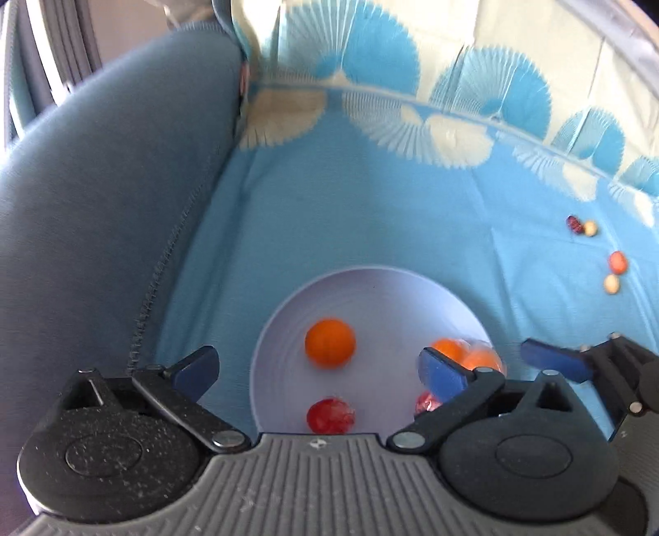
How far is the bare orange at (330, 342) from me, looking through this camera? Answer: around 218mm
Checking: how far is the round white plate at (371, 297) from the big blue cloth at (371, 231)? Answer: around 86mm
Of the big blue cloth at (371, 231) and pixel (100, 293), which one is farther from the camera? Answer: the big blue cloth at (371, 231)
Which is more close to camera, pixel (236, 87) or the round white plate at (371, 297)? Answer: the round white plate at (371, 297)
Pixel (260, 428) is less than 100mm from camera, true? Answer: no
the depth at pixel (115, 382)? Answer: around 82mm
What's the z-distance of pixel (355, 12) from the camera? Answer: around 334mm
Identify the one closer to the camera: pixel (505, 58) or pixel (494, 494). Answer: pixel (494, 494)
